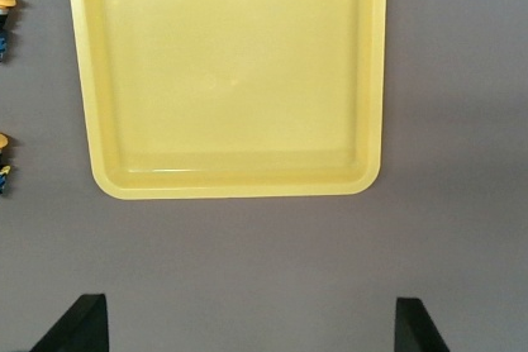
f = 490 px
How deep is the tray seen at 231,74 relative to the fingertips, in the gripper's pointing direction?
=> About 41.3 cm.
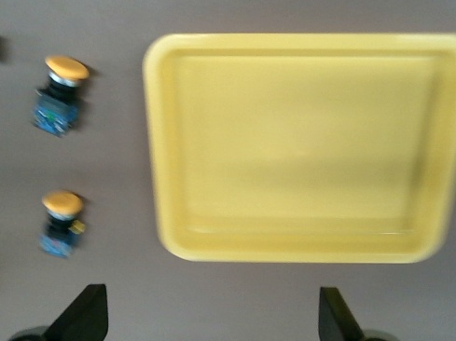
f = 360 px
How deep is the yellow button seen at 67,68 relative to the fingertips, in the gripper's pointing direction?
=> About 21.4 cm.
